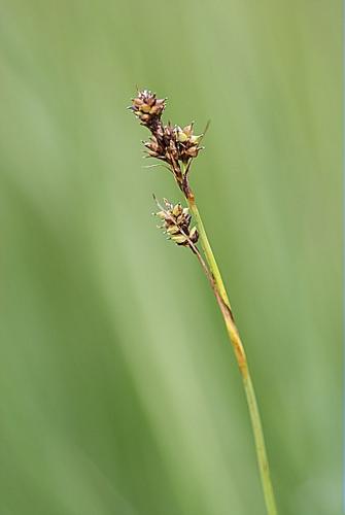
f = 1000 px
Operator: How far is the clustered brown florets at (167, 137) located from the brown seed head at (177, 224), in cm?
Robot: 1.6 cm.
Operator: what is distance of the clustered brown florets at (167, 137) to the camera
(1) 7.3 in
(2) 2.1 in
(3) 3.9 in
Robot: 1
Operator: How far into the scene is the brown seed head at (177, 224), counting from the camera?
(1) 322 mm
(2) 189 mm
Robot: 2
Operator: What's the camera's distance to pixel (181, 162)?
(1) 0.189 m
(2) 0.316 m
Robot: 1
